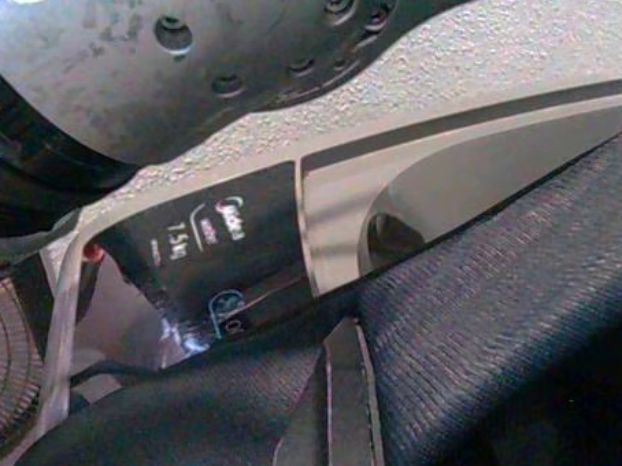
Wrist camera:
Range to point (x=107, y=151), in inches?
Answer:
Roughly 4.3 in from the viewpoint.
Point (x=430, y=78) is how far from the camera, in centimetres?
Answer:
It's 46.6 cm away.
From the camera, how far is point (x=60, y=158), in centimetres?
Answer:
About 11.2 cm from the camera.
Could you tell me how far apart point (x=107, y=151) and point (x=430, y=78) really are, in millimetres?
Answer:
Estimated: 399 mm.
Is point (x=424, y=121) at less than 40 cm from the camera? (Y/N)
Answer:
Y
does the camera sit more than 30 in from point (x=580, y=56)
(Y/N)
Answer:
N
